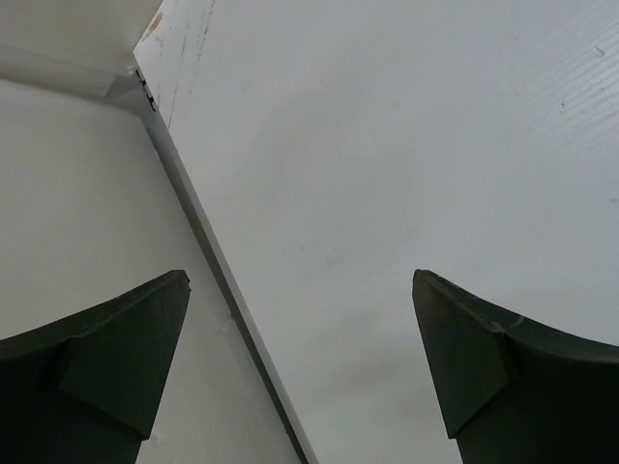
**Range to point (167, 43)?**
Looks like 45.2cm.

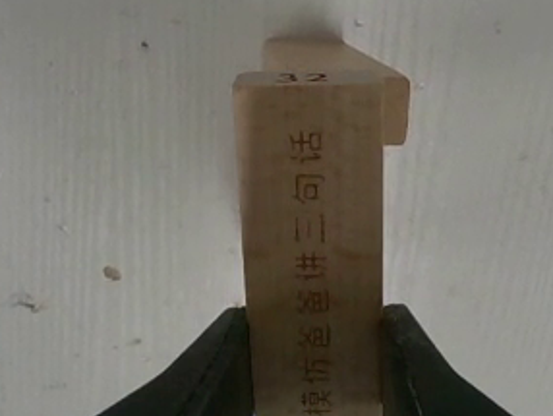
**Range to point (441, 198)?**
Looks like 24.4cm.

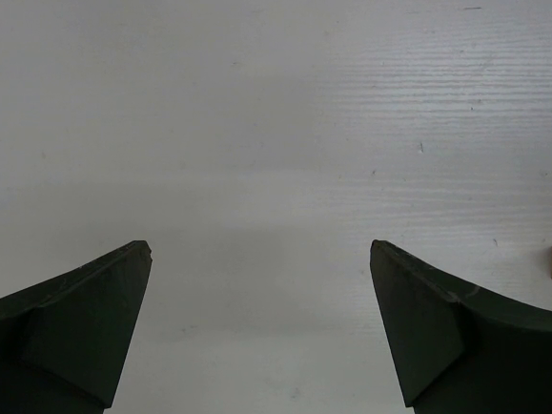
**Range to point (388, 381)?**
Looks like 26.9cm.

